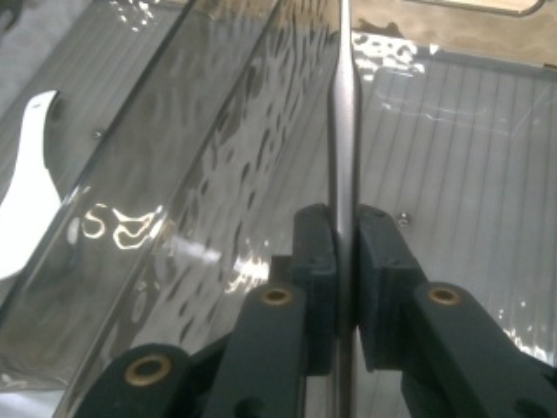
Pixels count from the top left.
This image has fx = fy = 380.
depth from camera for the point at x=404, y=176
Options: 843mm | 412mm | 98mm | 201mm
201mm
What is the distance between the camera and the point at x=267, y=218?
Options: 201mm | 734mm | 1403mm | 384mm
201mm
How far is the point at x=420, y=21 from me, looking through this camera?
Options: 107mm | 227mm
227mm
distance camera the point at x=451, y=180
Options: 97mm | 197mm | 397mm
197mm
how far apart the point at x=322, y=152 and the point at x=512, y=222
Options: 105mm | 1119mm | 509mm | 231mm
105mm
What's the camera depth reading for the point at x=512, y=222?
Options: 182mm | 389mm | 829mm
182mm
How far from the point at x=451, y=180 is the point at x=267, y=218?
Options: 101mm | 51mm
101mm
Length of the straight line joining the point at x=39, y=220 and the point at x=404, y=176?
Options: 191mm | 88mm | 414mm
191mm
